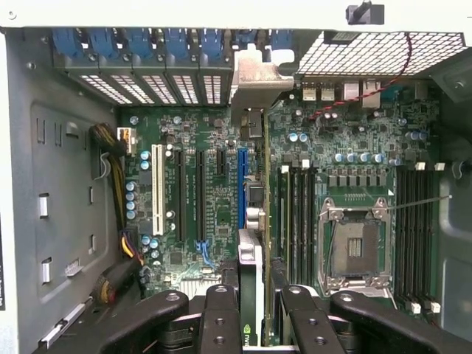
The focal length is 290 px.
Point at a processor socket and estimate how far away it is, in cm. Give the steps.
Position in the image: (354, 247)
Edge pixels: (318, 247), (390, 247)
Size in pixels = 390 - 318 = 72 px
Real size ~ 7.8 cm
Distance = focal length * real size / size in pixels = 290 * 7.8 / 72 = 31.4 cm
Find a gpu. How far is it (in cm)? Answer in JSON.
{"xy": [251, 259], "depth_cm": 13.6}
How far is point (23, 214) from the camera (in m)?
0.148
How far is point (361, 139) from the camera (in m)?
0.295
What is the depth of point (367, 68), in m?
0.236
